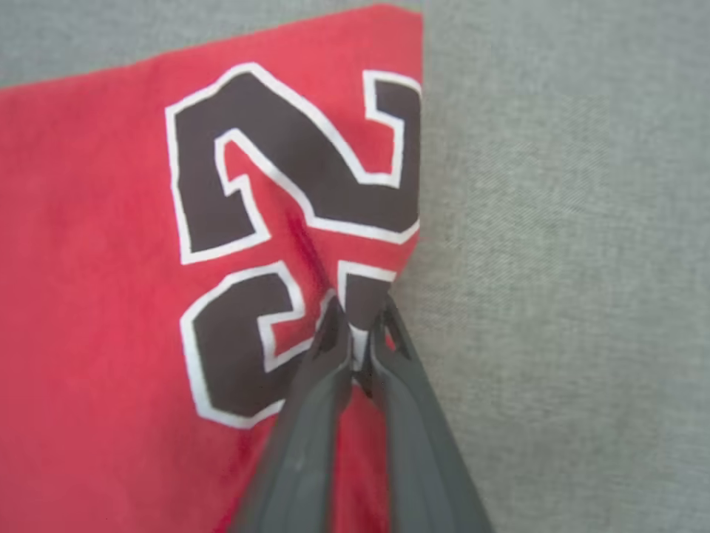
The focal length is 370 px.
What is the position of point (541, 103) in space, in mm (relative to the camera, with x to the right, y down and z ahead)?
(63, -55, 120)

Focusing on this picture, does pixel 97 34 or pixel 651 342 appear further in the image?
pixel 97 34

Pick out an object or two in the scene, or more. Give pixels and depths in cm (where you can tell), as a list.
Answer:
- black number (318, 176)
- folded garment (47, 296): 12.7 cm

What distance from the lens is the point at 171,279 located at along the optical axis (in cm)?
12.5

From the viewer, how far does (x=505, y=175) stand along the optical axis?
11.6cm

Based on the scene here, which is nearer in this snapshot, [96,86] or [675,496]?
[675,496]

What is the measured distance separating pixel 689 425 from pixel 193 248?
171 millimetres

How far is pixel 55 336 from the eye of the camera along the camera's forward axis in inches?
4.90

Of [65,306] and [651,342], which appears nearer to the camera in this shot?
[651,342]

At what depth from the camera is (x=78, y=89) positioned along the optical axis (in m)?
0.135

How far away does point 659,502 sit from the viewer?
0.322 feet

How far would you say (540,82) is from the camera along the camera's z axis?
12.2 cm

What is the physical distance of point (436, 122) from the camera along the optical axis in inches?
4.75

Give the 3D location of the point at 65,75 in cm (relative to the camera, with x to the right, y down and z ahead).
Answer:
(-10.3, -6.8, 13.4)

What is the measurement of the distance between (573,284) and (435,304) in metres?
0.044

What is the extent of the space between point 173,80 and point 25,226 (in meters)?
0.074

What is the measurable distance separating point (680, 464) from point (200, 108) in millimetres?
197

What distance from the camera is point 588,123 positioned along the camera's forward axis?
11.8cm
